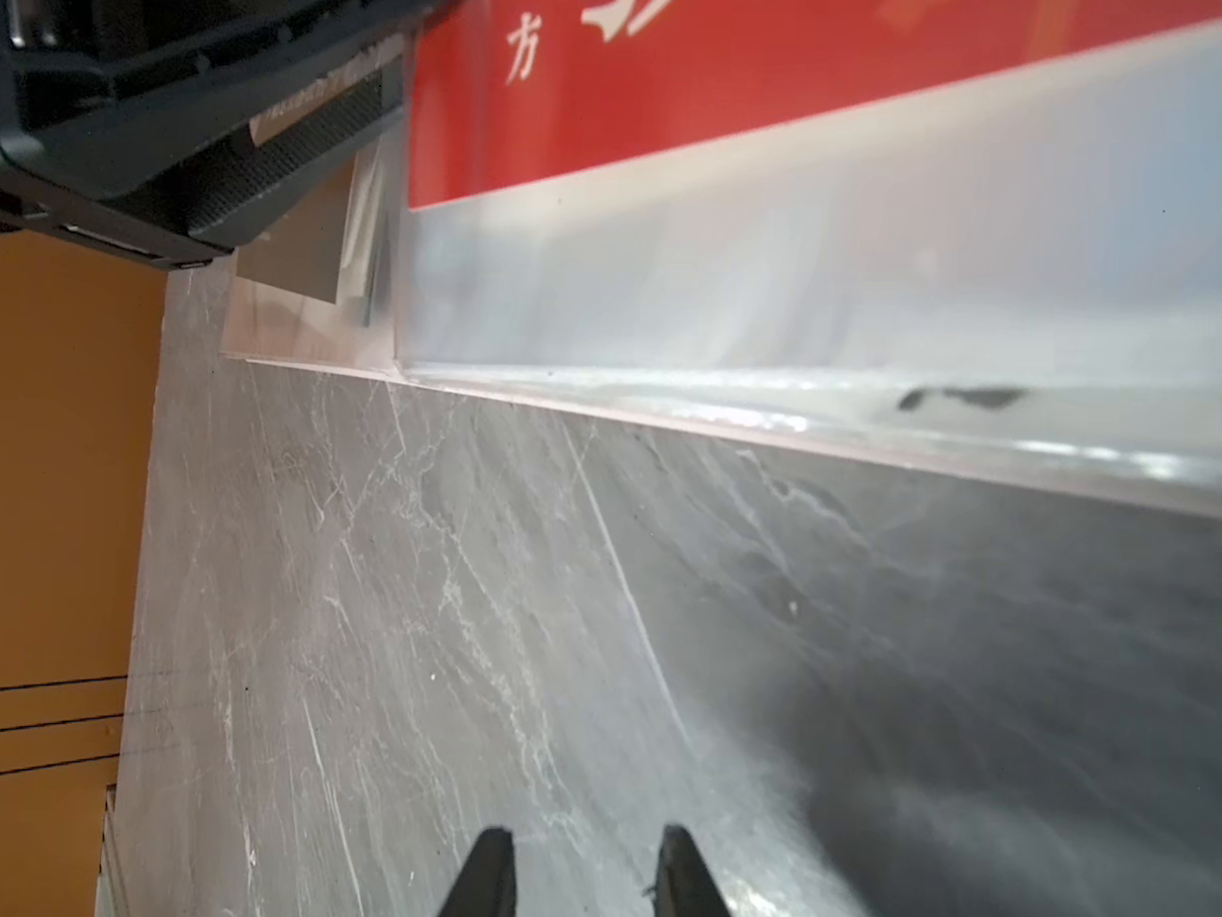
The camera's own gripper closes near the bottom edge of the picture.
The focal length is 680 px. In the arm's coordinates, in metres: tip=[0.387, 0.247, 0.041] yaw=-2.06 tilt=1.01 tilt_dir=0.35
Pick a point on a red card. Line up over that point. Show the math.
Red card: pixel (665, 16)
Spot straight below the gripper: (716, 819)
Offset right in the picture ≈ 0.012 m (measured parallel to the ground, though from here the point appears left of the landing spot)
Offset up in the picture ≈ 0.118 m
Picture right, in the arm's axes = (cos(yaw), sin(yaw)) = (cos(-2.06), sin(-2.06)) = (-0.470, -0.883)
Picture up, in the arm's axes = (-sin(yaw), cos(yaw)) = (0.883, -0.470)
Move = offset right * picture right + offset up * picture up = 0.012 * (-0.470, -0.883) + 0.118 * (0.883, -0.470) = (0.099, -0.066) m
New position = tip + move = (0.387, 0.247) + (0.099, -0.066) = (0.486, 0.181) m
Length of the move = sqrt(0.099^2 + (-0.066)^2) = 0.119 m
Lined up before moving (within 0.02 m)? 0.119 >= 0.02, so no
